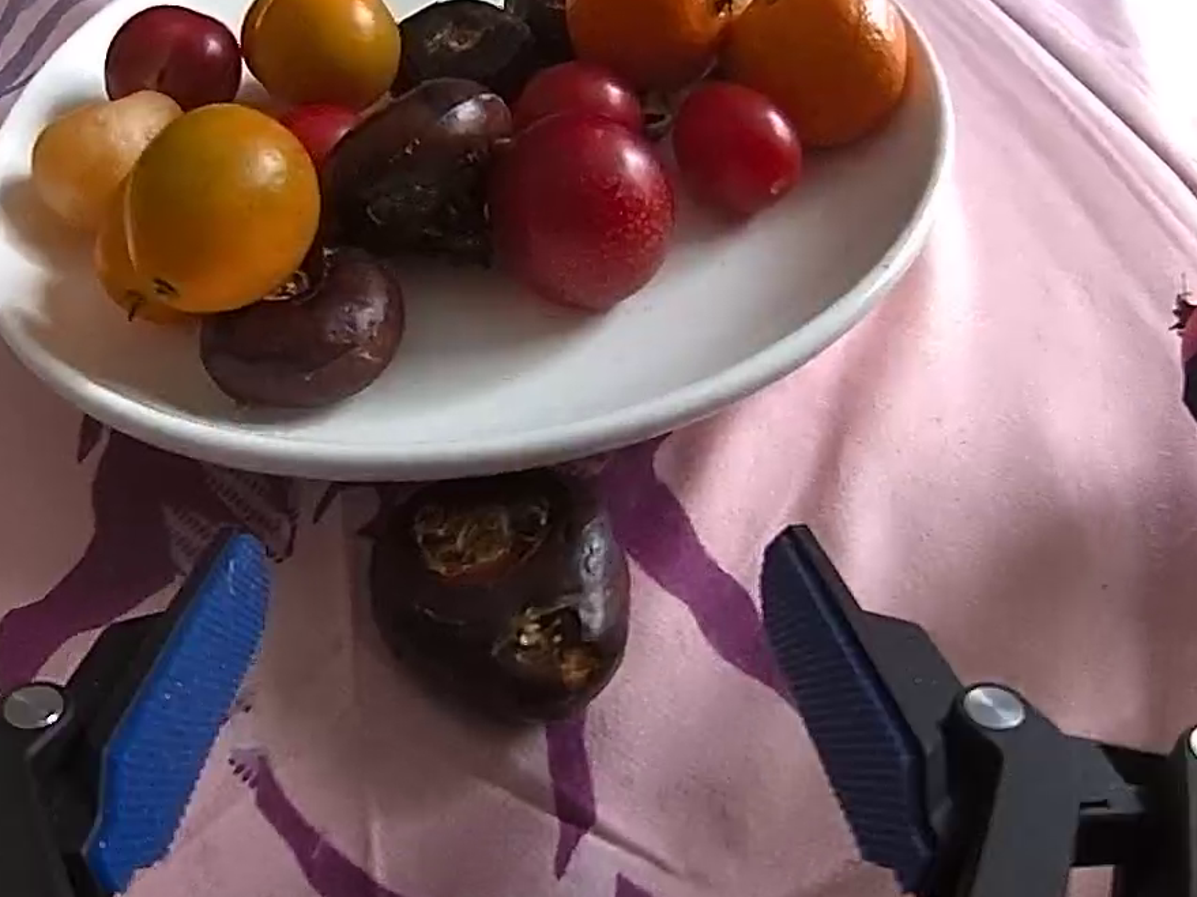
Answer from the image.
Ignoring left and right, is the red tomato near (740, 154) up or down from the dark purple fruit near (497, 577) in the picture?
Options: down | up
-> up
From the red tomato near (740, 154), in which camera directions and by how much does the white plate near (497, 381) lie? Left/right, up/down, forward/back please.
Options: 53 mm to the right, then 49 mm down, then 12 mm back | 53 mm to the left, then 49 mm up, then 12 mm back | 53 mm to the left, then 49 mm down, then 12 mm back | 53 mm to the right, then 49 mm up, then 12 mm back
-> 53 mm to the left, then 49 mm down, then 12 mm back
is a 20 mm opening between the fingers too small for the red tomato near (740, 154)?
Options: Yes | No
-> Yes
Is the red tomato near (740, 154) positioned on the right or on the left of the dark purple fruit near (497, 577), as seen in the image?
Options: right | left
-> right
